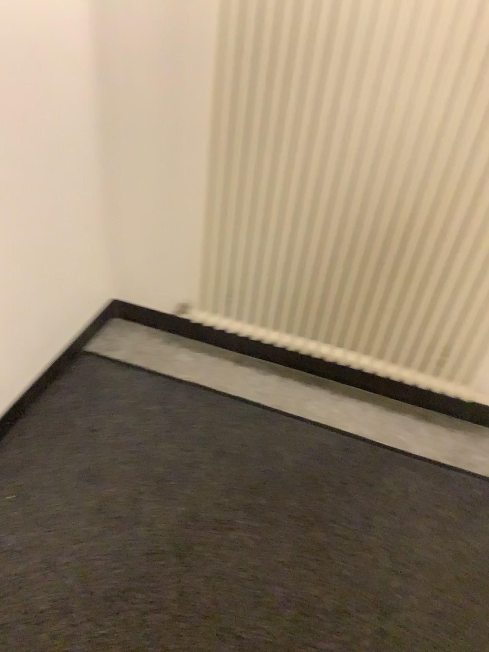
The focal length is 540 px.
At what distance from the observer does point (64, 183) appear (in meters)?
1.56

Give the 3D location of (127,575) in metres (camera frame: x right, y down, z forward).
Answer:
(-0.30, 0.66, 1.37)

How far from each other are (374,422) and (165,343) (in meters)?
0.85

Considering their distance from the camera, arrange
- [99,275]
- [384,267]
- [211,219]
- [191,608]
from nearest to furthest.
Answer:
[191,608]
[384,267]
[211,219]
[99,275]

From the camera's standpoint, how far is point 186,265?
6.56 feet

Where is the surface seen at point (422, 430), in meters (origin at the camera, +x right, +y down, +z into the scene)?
(0.63, 0.39, 1.87)

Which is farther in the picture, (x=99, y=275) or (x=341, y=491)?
(x=99, y=275)

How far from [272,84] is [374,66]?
272mm

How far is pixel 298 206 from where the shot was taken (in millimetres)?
1665

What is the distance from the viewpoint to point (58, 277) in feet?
5.49

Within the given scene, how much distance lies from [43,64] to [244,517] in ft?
4.33

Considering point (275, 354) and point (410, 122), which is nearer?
point (410, 122)

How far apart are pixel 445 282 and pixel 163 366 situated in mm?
1030

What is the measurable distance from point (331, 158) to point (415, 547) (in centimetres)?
114

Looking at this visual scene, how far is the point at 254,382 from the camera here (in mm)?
1988

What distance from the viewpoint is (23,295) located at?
1516 millimetres

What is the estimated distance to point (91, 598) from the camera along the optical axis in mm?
1317

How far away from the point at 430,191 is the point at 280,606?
117cm

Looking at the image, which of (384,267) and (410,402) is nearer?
(384,267)

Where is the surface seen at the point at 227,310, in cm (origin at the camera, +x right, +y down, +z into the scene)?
(-6, -3, 198)

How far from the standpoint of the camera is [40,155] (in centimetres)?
142

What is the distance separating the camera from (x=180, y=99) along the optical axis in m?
1.66

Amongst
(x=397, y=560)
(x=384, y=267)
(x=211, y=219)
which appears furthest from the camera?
(x=211, y=219)
